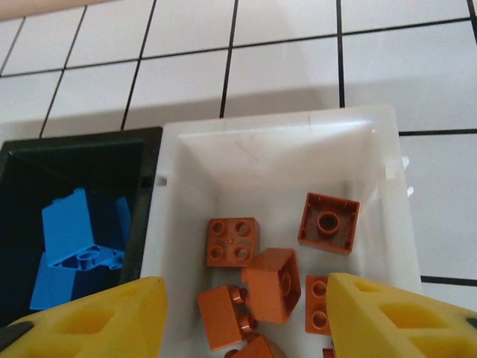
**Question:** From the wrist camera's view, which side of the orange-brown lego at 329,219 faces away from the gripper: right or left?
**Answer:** Right

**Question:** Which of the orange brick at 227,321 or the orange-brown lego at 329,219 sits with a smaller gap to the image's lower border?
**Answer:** The orange brick

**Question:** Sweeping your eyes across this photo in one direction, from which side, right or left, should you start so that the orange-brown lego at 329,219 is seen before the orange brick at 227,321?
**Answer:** Right

